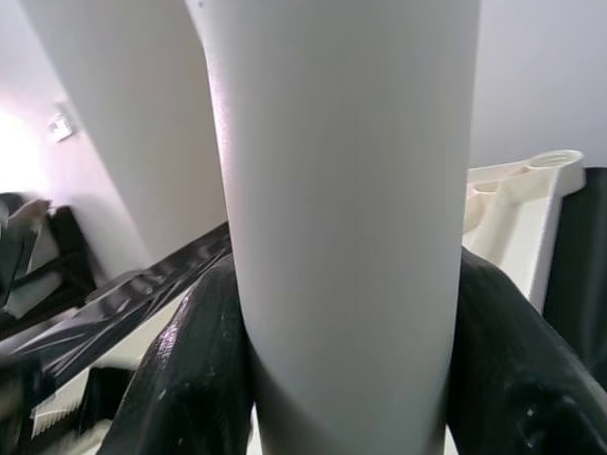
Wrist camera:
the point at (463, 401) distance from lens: 6 cm
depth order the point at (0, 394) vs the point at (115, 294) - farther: the point at (115, 294)
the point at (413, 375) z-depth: 6 cm
